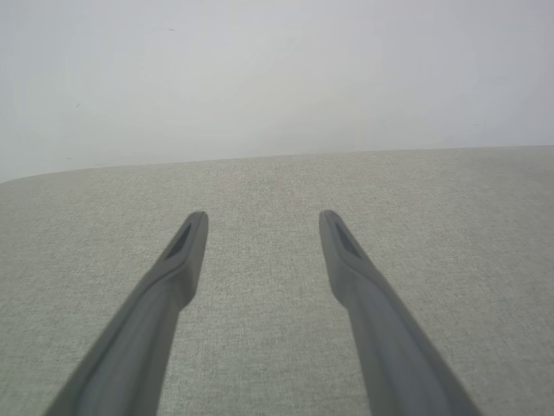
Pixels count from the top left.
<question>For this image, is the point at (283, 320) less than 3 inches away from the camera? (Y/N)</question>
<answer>N</answer>
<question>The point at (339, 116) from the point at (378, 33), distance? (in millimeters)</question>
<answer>163 millimeters</answer>
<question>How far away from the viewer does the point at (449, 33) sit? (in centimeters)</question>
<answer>50.9 centimeters</answer>
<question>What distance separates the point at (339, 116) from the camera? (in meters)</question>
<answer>0.588 meters</answer>
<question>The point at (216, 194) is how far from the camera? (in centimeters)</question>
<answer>32.1 centimeters</answer>
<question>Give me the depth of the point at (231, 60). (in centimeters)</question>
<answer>51.3 centimeters</answer>
